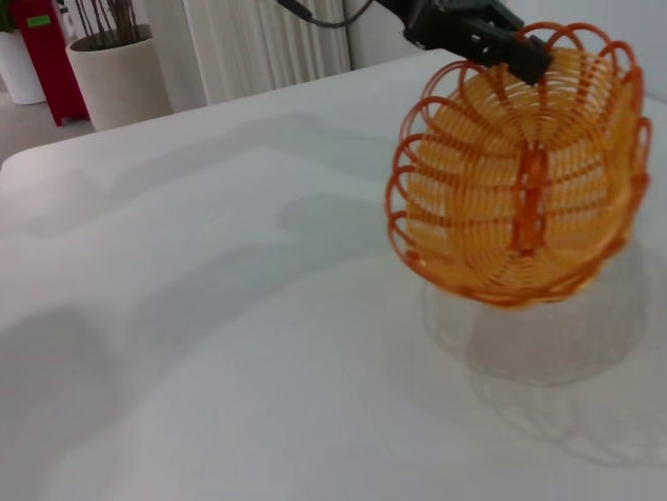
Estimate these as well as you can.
### Is it the case that the surface at (489, 205) is closer to the camera than the surface at (571, 403)?
No

### Where along the depth axis is the surface at (288, 44), counting from the camera (mm)? Roughly is fine.
2230 millimeters

### Distance from the surface at (520, 376) to the surface at (330, 69) (mm)? Roughly is fine.
2136 millimeters

### is the surface at (520, 376) closer than 150 millimeters to the camera
No

### camera-to-surface at (330, 69) minus camera-to-surface at (395, 99) (mm)? Roughly is fine.
1643 millimeters

### Tell me how far into the scene the surface at (49, 23) sits, measured from the camera. Measure in mm. Roughly is fine.
2566 millimeters

